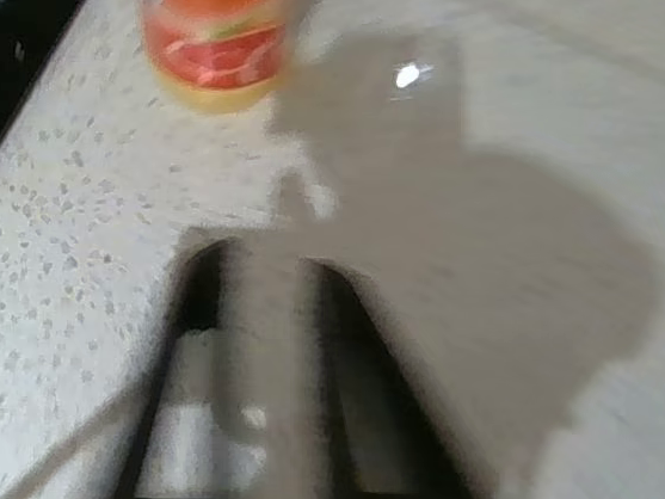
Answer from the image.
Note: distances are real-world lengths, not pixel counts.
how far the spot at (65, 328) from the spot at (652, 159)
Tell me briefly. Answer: Somewhere around 209mm.
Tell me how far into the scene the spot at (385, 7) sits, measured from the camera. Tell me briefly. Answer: About 293mm from the camera.
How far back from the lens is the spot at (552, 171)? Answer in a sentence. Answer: It's 286mm away.
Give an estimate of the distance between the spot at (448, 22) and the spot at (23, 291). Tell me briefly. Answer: About 178mm.
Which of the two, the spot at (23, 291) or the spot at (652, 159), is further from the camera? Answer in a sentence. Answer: That's the spot at (652, 159).
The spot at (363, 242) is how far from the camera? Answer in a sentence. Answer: It's about 269mm away.
